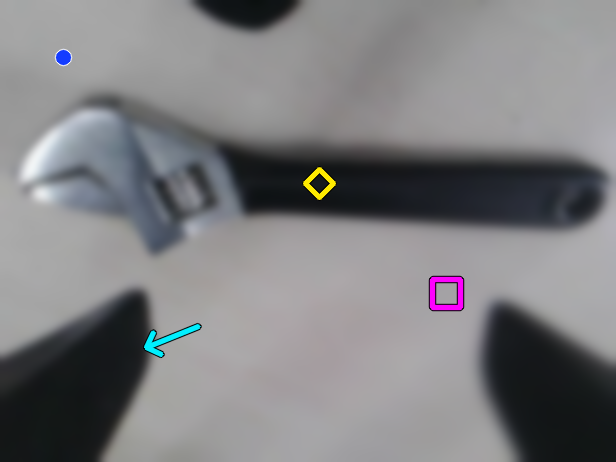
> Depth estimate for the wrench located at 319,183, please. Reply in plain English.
In this image, the depth of the wrench located at 319,183 is roughly 15.1 centimeters.
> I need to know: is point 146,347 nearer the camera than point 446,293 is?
Yes.
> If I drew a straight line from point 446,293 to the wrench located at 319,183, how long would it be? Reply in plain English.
The direct distance between point 446,293 and the wrench located at 319,183 works out to 8.2 centimeters.
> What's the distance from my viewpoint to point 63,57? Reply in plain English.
Looking through the camera, point 63,57 is about 12.9 centimeters away.
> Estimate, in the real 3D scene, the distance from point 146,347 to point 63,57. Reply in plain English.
The distance from point 146,347 to point 63,57 is 8.1 centimeters.
